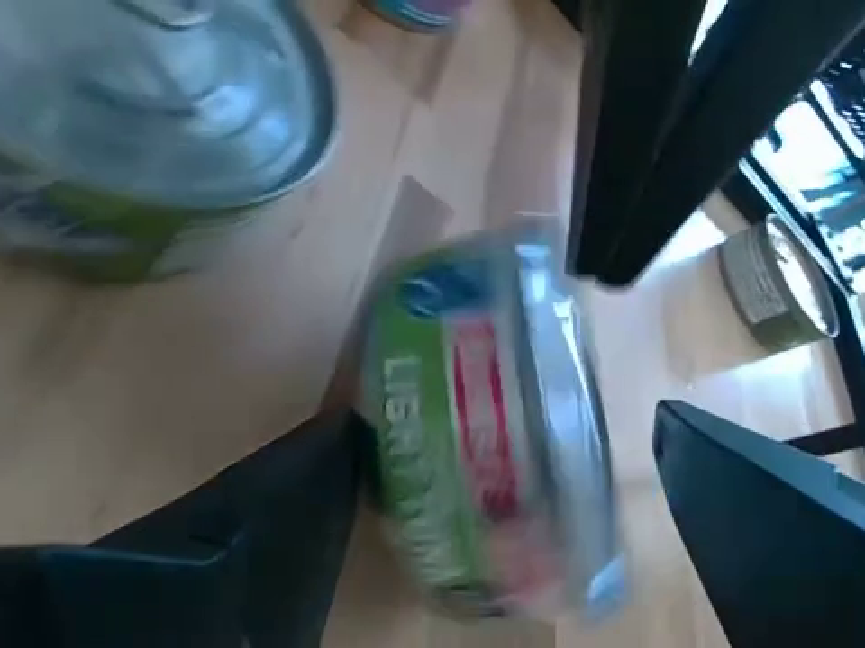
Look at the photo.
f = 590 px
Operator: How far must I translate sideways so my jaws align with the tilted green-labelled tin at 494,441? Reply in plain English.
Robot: 0.5 centimeters left, more or less.
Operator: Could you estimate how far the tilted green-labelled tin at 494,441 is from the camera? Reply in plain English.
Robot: Approximately 9.3 centimeters.
